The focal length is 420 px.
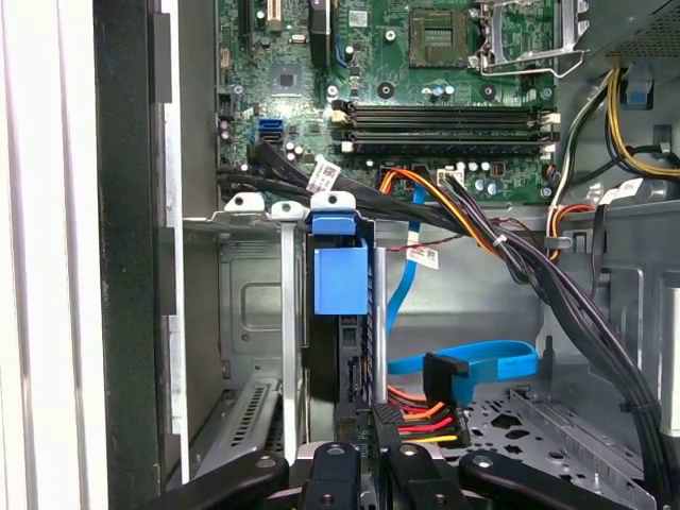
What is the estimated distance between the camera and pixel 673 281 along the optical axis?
20.8 cm

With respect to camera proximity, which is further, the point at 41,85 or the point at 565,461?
the point at 41,85

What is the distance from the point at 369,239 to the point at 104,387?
0.11 m

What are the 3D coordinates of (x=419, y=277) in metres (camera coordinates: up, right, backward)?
(-0.013, 0.063, -0.328)

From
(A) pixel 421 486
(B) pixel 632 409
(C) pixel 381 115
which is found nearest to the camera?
(A) pixel 421 486

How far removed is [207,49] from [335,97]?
0.298ft

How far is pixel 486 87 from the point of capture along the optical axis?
30.6 cm

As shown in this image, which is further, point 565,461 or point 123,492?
point 565,461

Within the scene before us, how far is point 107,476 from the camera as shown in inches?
5.83

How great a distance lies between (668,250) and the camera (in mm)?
210

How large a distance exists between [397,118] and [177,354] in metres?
0.22

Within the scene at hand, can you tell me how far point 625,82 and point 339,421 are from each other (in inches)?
13.12

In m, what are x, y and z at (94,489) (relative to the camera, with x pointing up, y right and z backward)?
(-0.178, -0.190, -0.324)

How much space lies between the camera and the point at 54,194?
0.32 m

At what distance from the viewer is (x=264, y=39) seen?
296 mm

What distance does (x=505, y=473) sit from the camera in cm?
9.4

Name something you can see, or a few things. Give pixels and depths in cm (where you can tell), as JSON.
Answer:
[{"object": "power connector", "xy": [461, 427], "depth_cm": 17.6}, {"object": "disk", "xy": [340, 278], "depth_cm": 16.6}, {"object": "flat blue cable", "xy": [483, 362]}, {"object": "grey drive cage", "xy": [250, 308], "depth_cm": 31.7}]

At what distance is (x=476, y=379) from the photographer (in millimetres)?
192
